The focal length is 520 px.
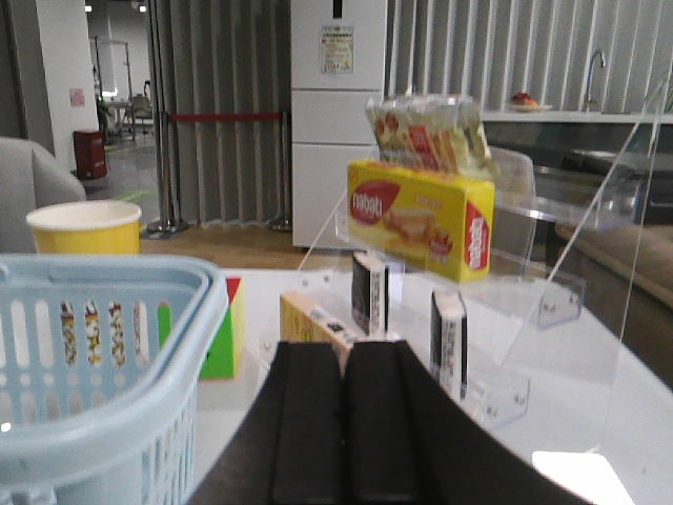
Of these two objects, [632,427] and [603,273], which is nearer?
[603,273]

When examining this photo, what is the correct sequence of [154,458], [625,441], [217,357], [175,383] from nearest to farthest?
1. [175,383]
2. [154,458]
3. [625,441]
4. [217,357]

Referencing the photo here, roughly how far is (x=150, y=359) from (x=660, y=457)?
1.514ft

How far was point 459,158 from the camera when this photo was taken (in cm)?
52.0

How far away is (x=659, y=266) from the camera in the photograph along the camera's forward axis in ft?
4.138

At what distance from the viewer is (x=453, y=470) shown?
70mm

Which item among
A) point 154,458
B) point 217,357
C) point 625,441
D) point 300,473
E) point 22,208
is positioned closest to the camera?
point 300,473

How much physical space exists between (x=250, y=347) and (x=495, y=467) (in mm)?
618

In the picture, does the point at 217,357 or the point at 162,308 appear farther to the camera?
the point at 217,357

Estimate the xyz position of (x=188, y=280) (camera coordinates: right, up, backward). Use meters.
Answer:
(-0.112, -0.031, -0.402)

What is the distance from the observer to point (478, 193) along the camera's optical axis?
1.526ft

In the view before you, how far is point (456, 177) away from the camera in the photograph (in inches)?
19.93

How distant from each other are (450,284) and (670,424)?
270 millimetres

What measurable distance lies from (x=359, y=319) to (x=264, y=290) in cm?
33.2

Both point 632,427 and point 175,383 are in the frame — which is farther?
point 632,427

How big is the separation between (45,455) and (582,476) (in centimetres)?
42.7

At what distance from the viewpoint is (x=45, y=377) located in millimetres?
425

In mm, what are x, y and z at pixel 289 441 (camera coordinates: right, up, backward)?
(-7, -31, -80)

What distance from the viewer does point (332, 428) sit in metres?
0.084

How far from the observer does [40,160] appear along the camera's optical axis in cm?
163.7

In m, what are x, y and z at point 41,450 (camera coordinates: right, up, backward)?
(-0.116, -0.084, -0.208)

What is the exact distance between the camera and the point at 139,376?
0.424 m

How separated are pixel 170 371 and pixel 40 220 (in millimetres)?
410
